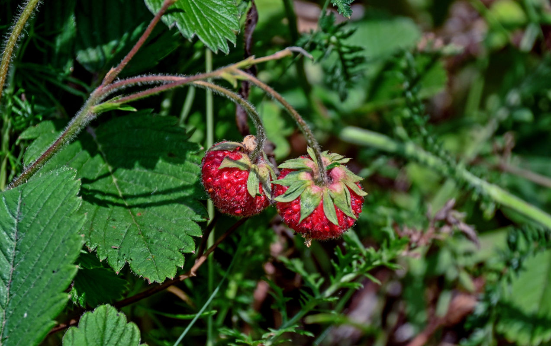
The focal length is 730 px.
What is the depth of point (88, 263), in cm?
11.3
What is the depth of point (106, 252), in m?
0.111
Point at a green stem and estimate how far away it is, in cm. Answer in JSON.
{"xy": [296, 118], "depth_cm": 10.4}
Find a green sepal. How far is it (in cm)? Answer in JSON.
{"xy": [329, 207], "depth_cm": 10.7}
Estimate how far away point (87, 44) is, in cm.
13.0
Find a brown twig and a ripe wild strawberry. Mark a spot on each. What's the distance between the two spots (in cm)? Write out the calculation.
Brown twig: pixel (164, 283), depth: about 12.0 cm
Ripe wild strawberry: pixel (317, 198), depth: about 10.7 cm
Difference across the image: about 2.8 cm
Depth difference = 12.0 - 10.7 = 1.3 cm
Total distance = sqrt(difference across the image^2 + depth difference^2) = sqrt(2.8^2 + 1.3^2) = 3.1 cm
